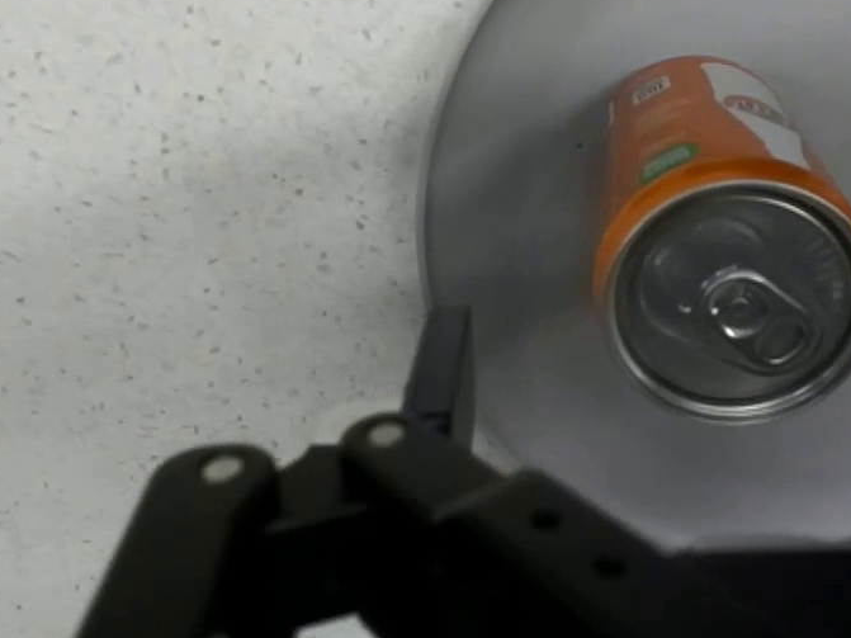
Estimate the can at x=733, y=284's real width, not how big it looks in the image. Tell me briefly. Looks like 5.0 cm.
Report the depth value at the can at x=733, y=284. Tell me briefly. 17.9 cm.
